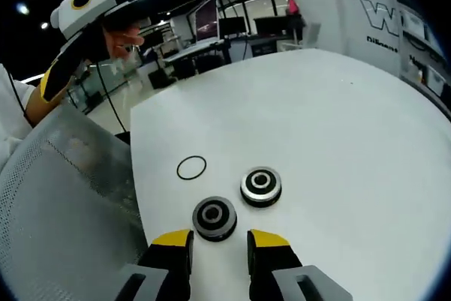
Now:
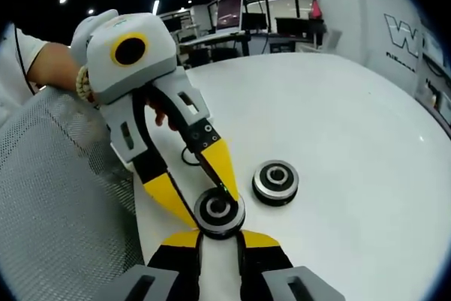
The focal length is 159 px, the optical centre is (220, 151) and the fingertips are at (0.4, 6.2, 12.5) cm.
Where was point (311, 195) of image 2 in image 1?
[296, 194]
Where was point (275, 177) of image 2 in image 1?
[259, 182]
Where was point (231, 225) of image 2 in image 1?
[225, 229]
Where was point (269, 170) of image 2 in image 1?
[253, 177]
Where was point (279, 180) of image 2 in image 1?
[263, 184]
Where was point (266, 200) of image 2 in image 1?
[253, 203]
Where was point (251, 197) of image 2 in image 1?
[240, 202]
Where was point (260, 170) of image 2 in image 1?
[245, 177]
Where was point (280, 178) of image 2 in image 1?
[263, 182]
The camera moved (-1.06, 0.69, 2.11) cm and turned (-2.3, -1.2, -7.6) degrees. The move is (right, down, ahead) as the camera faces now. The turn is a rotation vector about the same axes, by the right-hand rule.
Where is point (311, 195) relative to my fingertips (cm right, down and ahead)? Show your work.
Same point in image 1: (296, 194)
Lens distortion: too large to triangulate
Estimated depth ≈ 13.4 cm
Right of the camera ≈ 8.9 cm
Down from the camera ≈ 4.3 cm
From the fingertips = (right, down, depth) - fingertips = (8.9, 4.3, 13.4) - (0.4, 6.2, 12.5) = (8.5, -1.9, 0.9) cm
If I closed now, would that point be between the fingertips? no
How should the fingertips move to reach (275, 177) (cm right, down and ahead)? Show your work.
Same point in image 1: (259, 182)
Lens distortion: too large to triangulate
Estimated depth ≈ 13.4 cm
Right of the camera ≈ 4.9 cm
Down from the camera ≈ 2.3 cm
From the fingertips = (right, down, depth) - fingertips = (4.9, 2.3, 13.4) - (0.4, 6.2, 12.5) = (4.5, -3.9, 0.9) cm
If I closed now, would that point be between the fingertips? no
